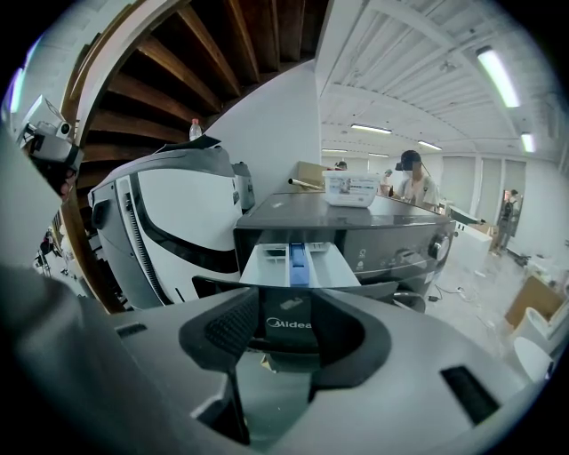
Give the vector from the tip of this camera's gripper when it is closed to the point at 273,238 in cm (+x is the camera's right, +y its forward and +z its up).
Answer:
(-1.5, 13.8, 2.7)

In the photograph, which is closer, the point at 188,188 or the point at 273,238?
the point at 273,238

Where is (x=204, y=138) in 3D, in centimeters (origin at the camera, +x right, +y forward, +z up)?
(-33.1, 44.6, 35.7)

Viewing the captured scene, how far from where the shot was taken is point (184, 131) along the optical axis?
3.720ft

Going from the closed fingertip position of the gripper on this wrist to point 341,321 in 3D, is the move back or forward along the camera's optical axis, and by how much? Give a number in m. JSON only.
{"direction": "back", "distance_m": 0.045}

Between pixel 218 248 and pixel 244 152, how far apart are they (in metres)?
1.377

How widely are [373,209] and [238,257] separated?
0.369 m

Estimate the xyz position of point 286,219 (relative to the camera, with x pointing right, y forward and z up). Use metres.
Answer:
(0.003, 0.267, 0.011)

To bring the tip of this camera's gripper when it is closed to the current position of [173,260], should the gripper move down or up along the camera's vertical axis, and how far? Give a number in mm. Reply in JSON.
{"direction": "down", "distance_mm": 70}

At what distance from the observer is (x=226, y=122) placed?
49.90 inches

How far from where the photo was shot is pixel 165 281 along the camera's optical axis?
37.2 centimetres

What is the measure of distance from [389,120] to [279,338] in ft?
14.914

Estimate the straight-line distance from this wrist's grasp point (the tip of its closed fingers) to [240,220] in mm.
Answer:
188

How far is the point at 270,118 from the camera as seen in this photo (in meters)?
1.303

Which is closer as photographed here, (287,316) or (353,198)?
(287,316)

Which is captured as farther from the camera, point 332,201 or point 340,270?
point 332,201

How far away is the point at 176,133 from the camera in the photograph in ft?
3.447

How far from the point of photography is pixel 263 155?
1.461 meters

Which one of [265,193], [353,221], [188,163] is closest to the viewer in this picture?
[353,221]

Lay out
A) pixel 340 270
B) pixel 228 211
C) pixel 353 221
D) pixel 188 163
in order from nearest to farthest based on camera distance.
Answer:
pixel 340 270 < pixel 353 221 < pixel 188 163 < pixel 228 211

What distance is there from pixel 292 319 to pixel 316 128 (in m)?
1.817

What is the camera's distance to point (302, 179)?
1.433 meters

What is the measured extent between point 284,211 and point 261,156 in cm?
139.2

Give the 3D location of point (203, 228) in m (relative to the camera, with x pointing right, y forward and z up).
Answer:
(-0.276, 0.407, -0.014)

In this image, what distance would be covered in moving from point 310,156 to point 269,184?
23.76 inches

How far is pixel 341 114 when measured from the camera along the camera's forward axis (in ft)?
8.449

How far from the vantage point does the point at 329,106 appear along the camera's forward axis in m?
2.309
